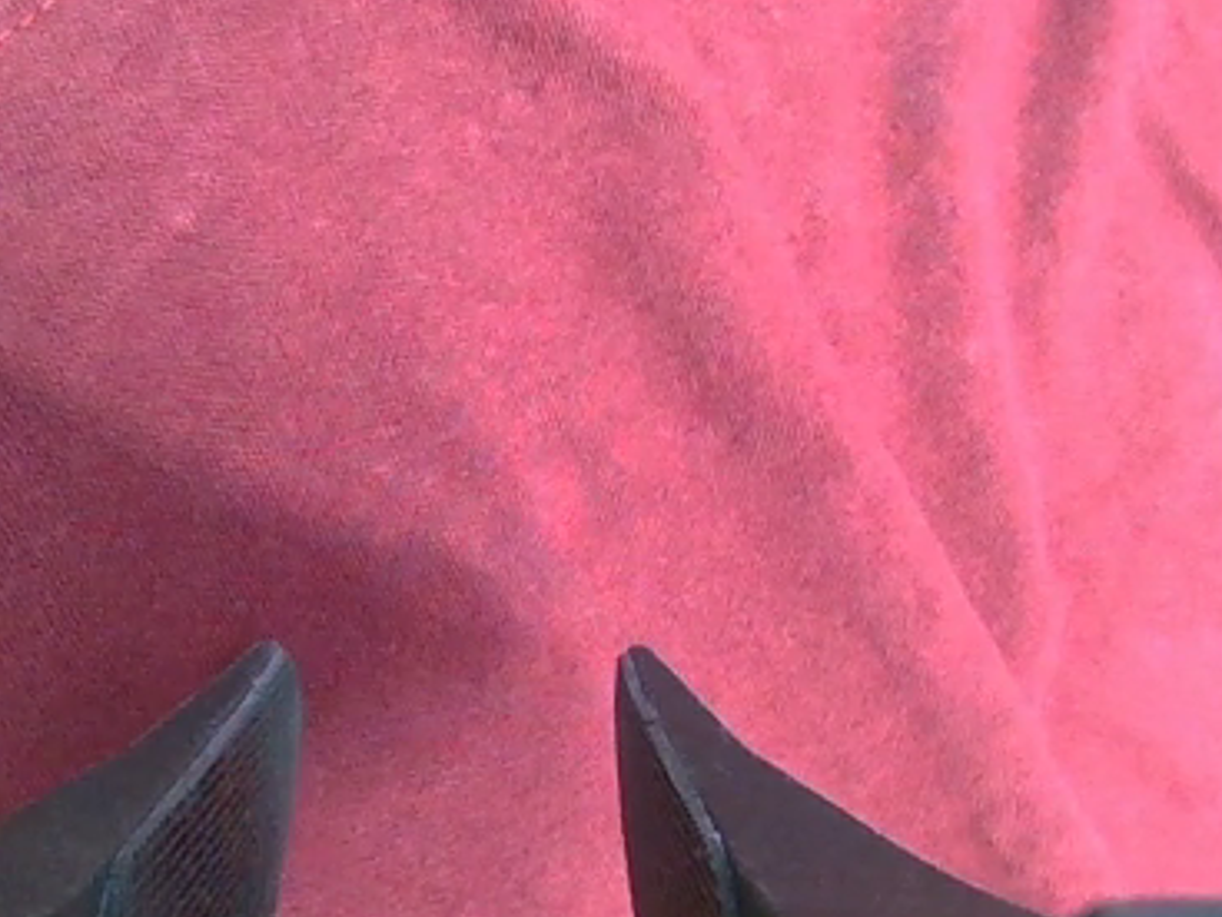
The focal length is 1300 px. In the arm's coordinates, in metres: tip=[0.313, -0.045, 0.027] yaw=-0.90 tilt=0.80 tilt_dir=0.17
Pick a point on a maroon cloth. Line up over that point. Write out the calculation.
Maroon cloth: at (874, 210)
Where the gripper would land: (412, 656)
Offset right in the image ≈ 0.068 m
Offset up in the image ≈ 0.053 m
Image right, in the arm's axes = (cos(yaw), sin(yaw)) = (cos(-0.90), sin(-0.90)) = (0.622, -0.783)
Image up, in the arm's axes = (-sin(yaw), cos(yaw)) = (0.783, 0.622)
Move = offset right × image right + offset up × image up = 0.068 × (0.622, -0.783) + 0.053 × (0.783, 0.622) = (0.084, -0.020) m
Goal = tip + move = (0.313, -0.045) + (0.084, -0.020) = (0.397, -0.065) m
Length of the move = √(0.084² + (-0.020)²) = 0.086 m
Lined up to begin with (within 0.02 m)? 0.086 ≥ 0.02, so no
